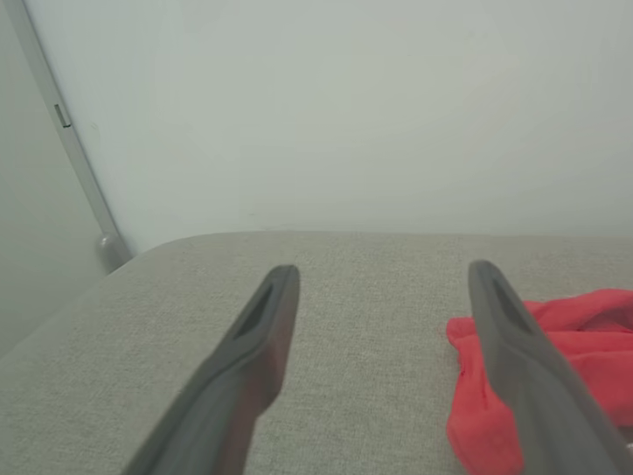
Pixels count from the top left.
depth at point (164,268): 47 centimetres
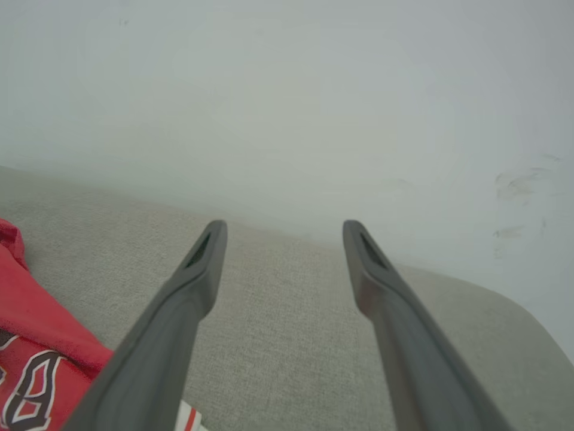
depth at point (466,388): 5 centimetres
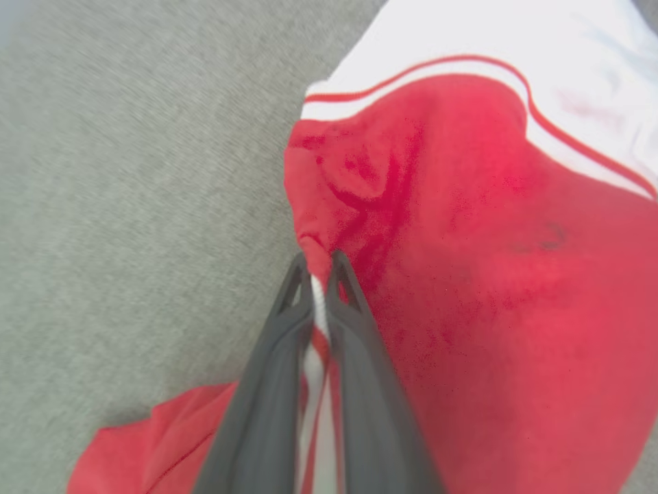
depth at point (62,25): 16 centimetres
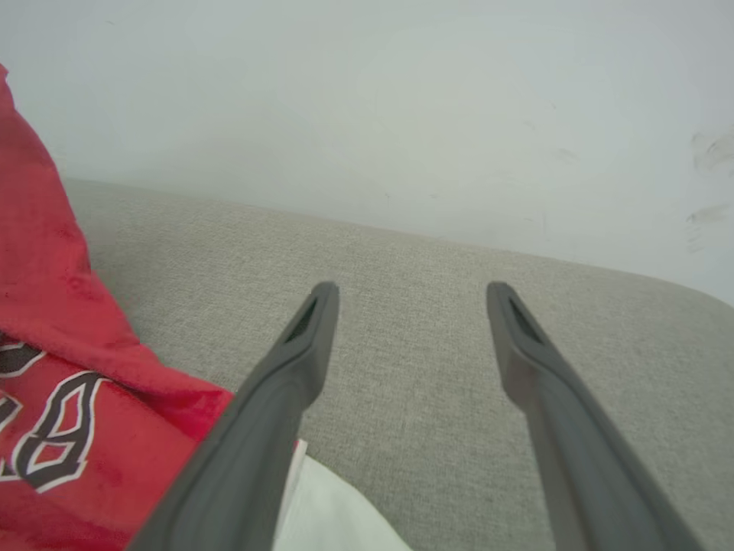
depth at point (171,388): 20 centimetres
